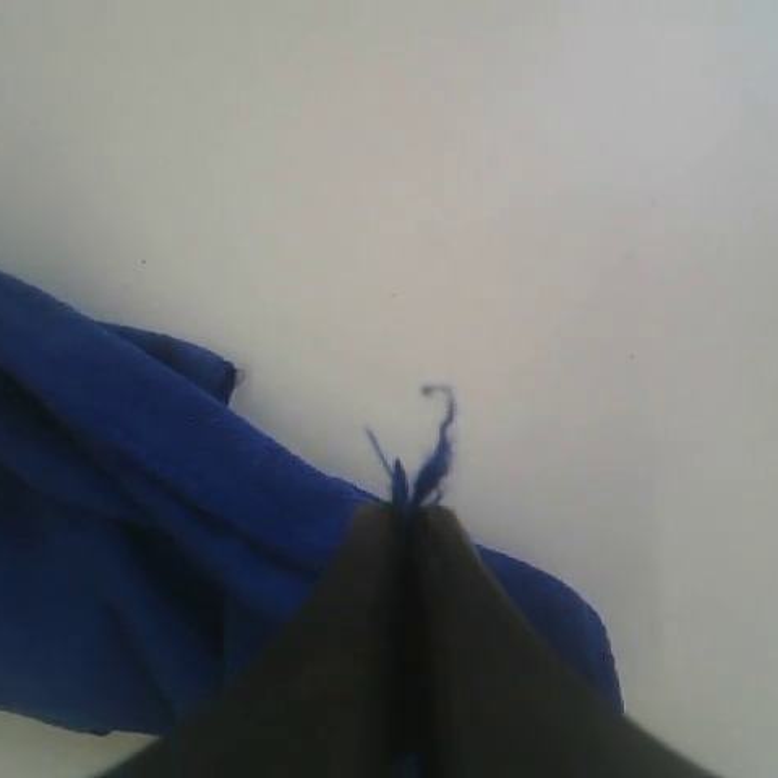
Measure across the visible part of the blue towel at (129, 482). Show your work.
Physical size ≈ 12.6 cm
Endpoints: (129, 329), (129, 730)
Size in the image = 730 - 329 = 401 px
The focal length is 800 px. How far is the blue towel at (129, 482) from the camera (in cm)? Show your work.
Distance = focal length × physical size / size in the image = 800 × 12.6 / 401 = 25.1 cm
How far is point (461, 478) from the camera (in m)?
0.28
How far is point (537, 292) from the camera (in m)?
0.30
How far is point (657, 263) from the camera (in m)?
0.31
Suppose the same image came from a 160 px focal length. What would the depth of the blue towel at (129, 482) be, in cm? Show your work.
Distance = focal length × physical size / size in the image = 160 × 12.6 / 401 = 5.0 cm
